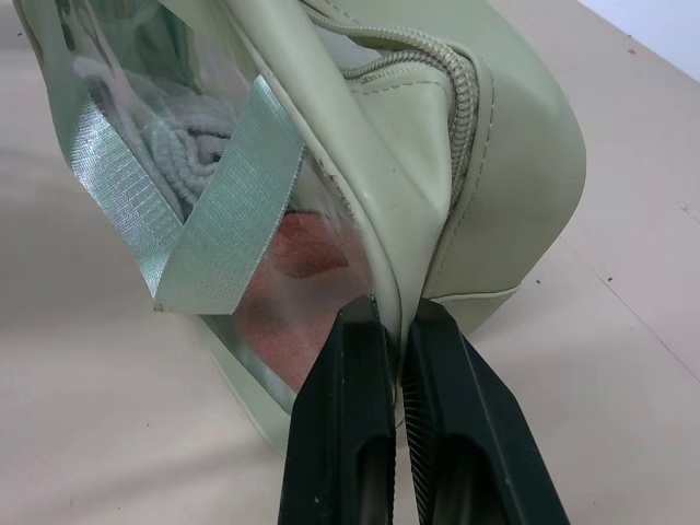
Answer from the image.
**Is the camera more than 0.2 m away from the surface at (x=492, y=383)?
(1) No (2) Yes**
(1)

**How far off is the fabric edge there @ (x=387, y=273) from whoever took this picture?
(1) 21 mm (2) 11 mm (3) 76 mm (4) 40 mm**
(3)

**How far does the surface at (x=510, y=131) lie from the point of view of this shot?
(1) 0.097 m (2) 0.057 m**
(1)

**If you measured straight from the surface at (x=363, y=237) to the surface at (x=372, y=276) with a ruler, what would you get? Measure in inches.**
0.3 in

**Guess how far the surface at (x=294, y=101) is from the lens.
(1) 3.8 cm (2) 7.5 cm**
(2)

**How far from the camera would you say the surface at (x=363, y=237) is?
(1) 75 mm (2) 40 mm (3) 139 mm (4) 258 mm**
(1)

